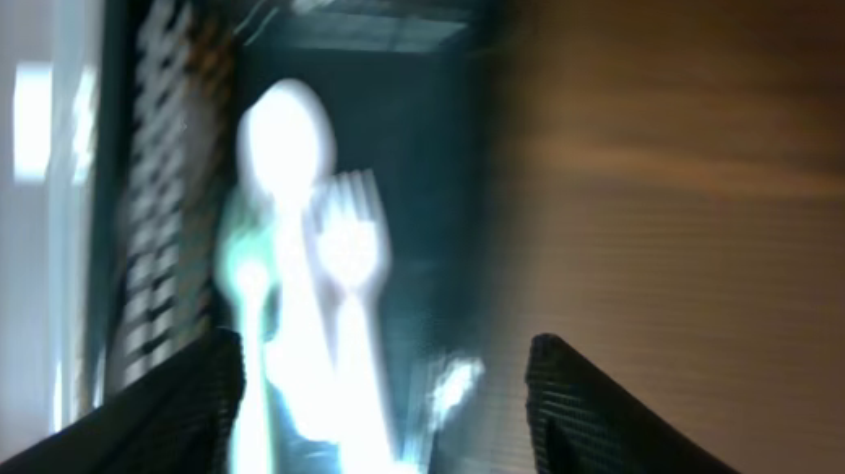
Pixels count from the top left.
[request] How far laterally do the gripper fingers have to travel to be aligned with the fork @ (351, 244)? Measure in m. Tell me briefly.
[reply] About 0.016 m left.
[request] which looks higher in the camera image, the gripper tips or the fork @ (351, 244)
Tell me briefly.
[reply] The fork @ (351, 244) is higher in the camera image.
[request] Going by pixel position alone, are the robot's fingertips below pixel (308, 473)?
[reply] No.
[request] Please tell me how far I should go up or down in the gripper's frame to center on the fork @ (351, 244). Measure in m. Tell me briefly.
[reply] You'd move 0.063 m down.
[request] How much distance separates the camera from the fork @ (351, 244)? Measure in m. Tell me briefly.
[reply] 0.255 m from the camera.
